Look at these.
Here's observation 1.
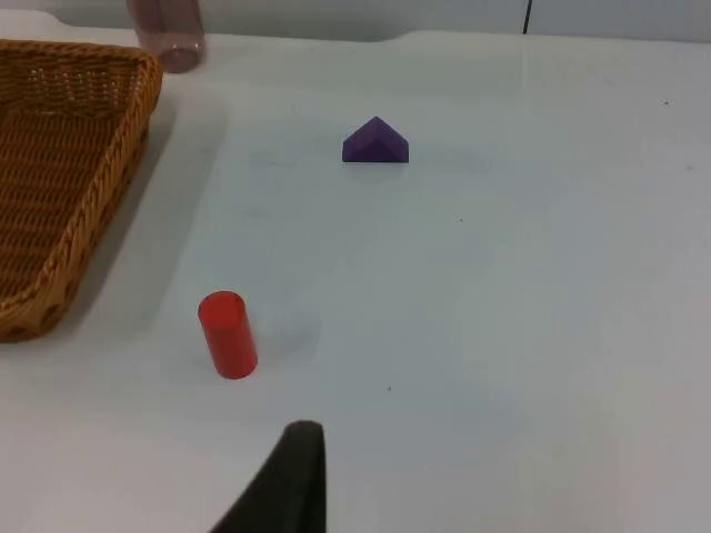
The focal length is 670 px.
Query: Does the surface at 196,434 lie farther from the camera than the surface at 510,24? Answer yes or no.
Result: No
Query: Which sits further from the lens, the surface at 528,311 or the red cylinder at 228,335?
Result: The surface at 528,311
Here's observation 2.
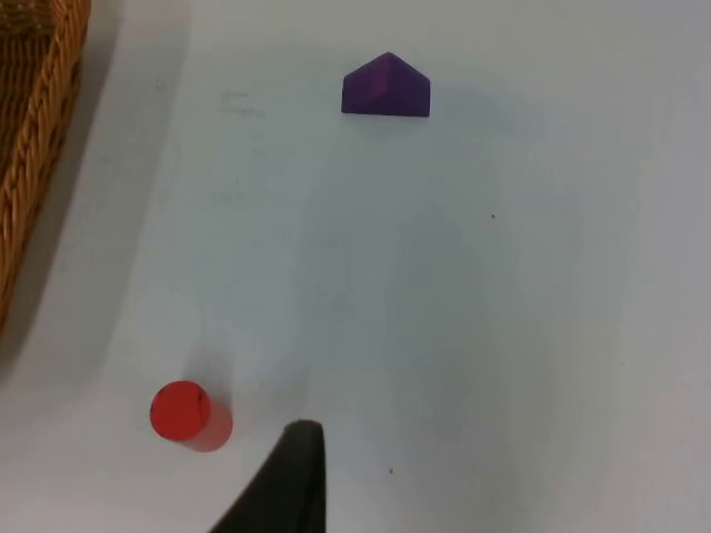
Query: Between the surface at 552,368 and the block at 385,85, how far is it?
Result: Approximately 20.1 cm
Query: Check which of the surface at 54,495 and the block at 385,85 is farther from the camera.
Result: The block at 385,85
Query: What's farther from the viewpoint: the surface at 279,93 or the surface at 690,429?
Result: The surface at 279,93
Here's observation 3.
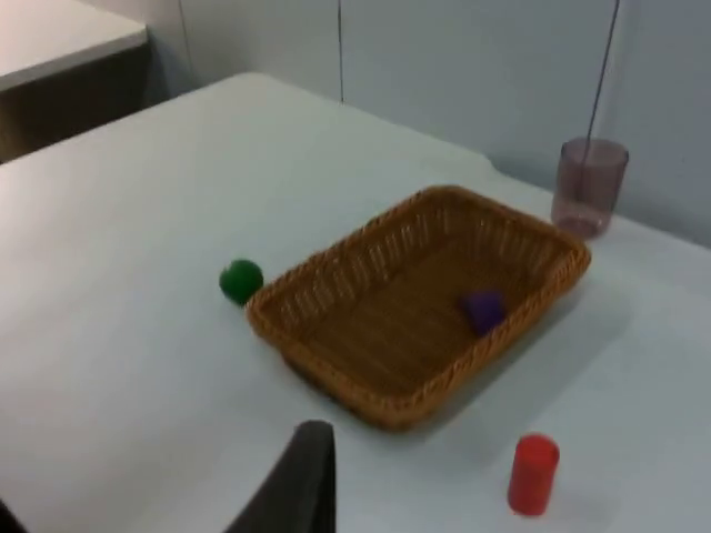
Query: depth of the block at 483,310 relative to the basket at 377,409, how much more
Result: Approximately 10.3 cm
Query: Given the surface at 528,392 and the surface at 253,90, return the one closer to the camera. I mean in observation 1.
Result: The surface at 528,392
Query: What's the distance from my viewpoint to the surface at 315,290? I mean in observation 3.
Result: Approximately 63.3 cm
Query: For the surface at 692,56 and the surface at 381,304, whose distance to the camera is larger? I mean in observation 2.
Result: The surface at 692,56
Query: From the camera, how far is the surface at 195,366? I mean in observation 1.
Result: Approximately 44.7 cm
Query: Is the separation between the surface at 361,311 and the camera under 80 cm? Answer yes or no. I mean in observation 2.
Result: Yes
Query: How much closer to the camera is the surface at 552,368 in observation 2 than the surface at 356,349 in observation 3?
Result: 21.0 cm
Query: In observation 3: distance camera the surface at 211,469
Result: Approximately 51.1 cm
